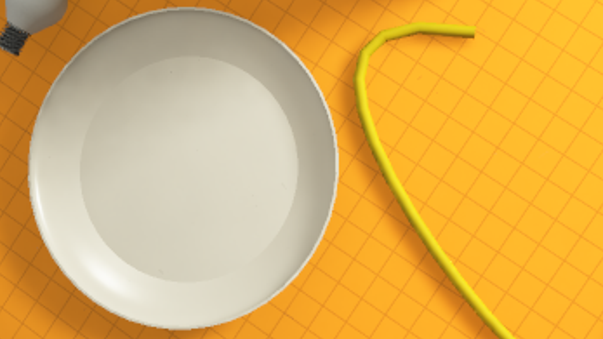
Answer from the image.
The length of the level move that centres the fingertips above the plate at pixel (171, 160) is 12.1 centimeters.
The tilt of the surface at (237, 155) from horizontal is 0°.
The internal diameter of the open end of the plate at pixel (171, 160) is 13.9 centimeters.
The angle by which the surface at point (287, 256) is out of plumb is 66°.
